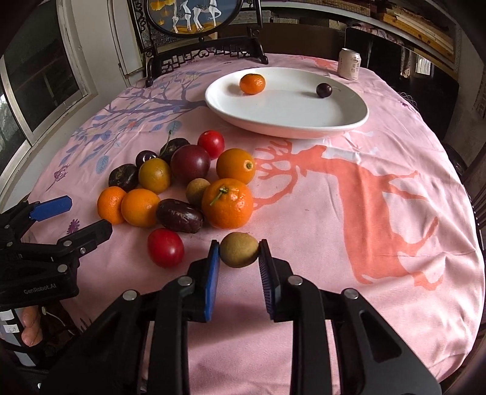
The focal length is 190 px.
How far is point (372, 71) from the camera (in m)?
0.463
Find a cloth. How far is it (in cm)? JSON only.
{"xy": [379, 212], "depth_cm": 14.5}
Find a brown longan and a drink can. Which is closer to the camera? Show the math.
Brown longan: pixel (238, 250), depth ~ 11.0 cm
Drink can: pixel (349, 64), depth ~ 34.1 cm
Compare the depths: 11.0 < 34.1
Closer: brown longan
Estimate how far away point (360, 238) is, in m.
0.134
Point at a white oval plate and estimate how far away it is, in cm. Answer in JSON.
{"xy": [343, 118], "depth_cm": 23.1}
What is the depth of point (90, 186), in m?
0.206
